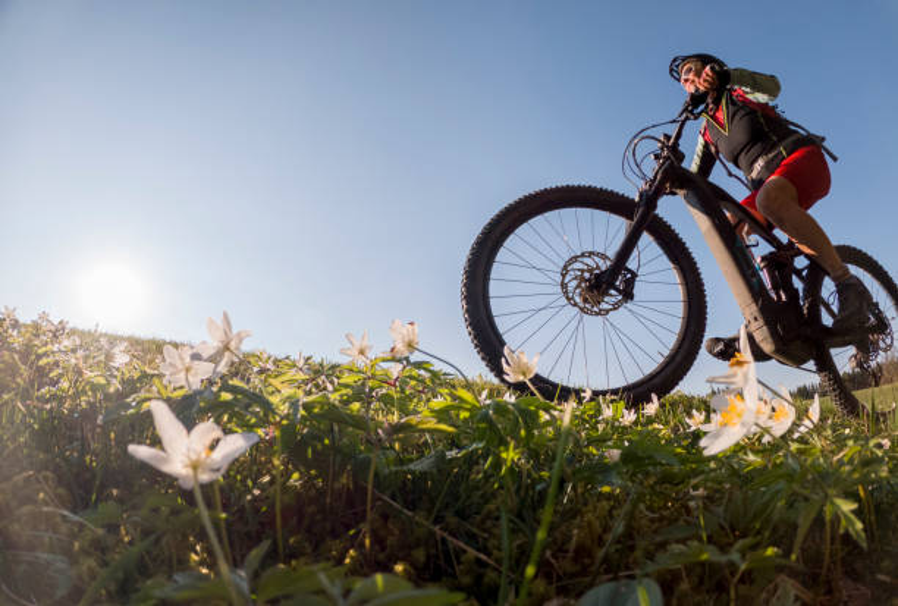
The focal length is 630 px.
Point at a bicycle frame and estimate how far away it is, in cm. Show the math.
Location: (725, 250)
Edge pixels: (655, 170), (810, 358)
Span in pixels = √((810 − 655)² + (358 − 170)²) = 244 px
Actual span ≈ 79.6 cm
Distance from the camera = focal length × actual span / span in pixels = 630 × 79.6 / 244 = 205.5 cm
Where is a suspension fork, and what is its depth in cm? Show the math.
Location: (628, 239)
Edge pixels: (599, 294), (659, 179)
Span in pixels = √((659 − 599)² + (294 − 179)²) = 130 px
Actual span ≈ 41.1 cm
Distance from the camera = focal length × actual span / span in pixels = 630 × 41.1 / 130 = 199.2 cm
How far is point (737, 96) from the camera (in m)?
2.12
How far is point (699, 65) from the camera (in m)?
2.16
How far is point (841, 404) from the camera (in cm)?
219.6
